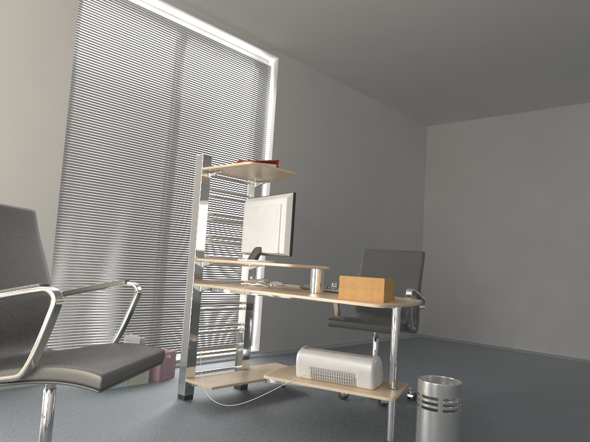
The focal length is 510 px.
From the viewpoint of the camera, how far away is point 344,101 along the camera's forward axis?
5.90 m

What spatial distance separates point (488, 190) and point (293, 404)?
4.55 meters

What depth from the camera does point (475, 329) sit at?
21.7 ft

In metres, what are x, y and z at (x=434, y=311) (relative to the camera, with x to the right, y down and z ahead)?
(1.91, 1.24, 7.01)

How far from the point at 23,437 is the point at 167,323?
5.93ft

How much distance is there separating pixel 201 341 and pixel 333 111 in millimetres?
2909

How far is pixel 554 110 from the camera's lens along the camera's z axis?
6237mm

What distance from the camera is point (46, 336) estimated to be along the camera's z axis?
1493mm

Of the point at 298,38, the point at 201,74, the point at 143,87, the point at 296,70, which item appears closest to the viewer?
the point at 143,87

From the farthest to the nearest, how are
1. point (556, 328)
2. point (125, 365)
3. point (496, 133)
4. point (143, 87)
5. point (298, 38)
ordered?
point (496, 133)
point (556, 328)
point (298, 38)
point (143, 87)
point (125, 365)

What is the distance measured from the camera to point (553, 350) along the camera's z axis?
5.96 metres

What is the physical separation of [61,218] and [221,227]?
4.70 ft

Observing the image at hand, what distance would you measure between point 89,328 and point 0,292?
2.34 m

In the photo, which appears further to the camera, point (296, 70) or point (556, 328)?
point (556, 328)

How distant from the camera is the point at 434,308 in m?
7.01

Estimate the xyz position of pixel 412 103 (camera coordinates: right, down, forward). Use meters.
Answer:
(1.48, -1.48, 6.40)

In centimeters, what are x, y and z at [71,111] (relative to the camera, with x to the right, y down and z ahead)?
(-158, -78, 362)

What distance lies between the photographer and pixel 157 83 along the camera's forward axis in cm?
413

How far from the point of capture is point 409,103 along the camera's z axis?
21.1 ft

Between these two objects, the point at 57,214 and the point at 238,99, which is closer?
the point at 57,214

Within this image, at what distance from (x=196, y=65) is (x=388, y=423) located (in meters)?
3.27

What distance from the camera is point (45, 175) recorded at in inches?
134

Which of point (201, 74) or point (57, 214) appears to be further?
point (201, 74)
